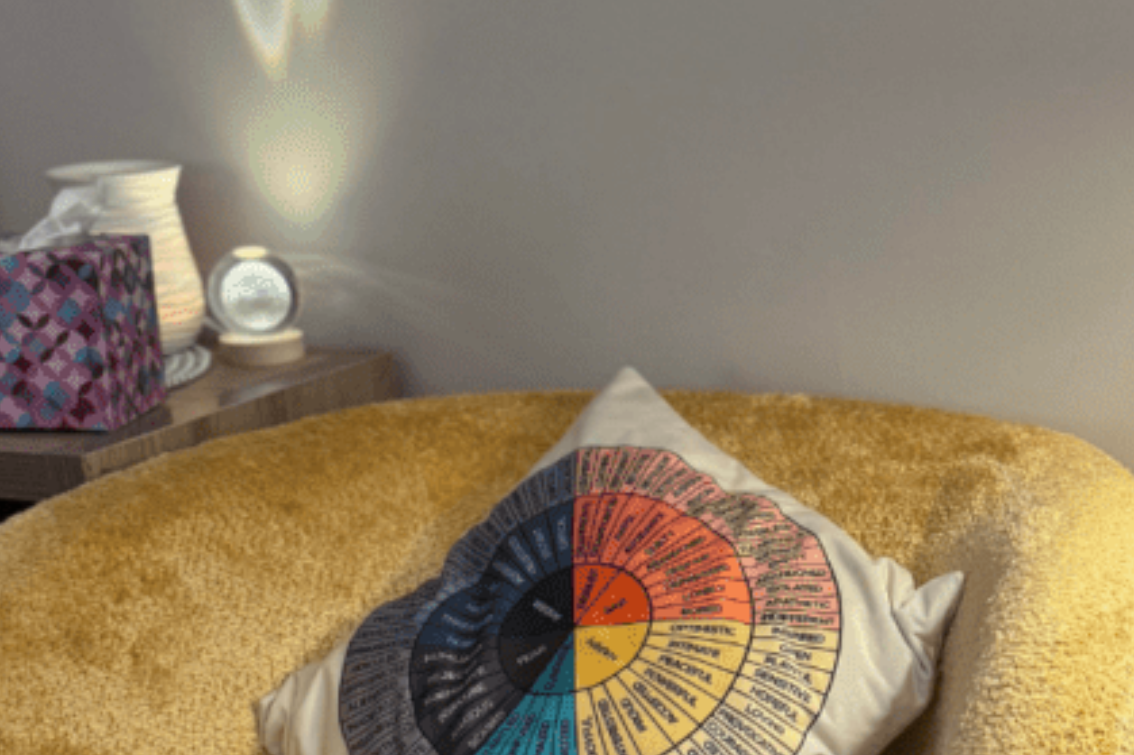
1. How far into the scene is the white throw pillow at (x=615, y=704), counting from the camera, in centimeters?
161.7cm
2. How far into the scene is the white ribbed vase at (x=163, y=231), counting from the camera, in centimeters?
204.4cm
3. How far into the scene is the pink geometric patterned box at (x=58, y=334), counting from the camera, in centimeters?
182.0cm
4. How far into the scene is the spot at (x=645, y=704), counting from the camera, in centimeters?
161.6cm
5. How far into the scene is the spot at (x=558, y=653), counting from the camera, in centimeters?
164.4cm
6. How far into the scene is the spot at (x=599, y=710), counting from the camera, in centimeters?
161.6cm
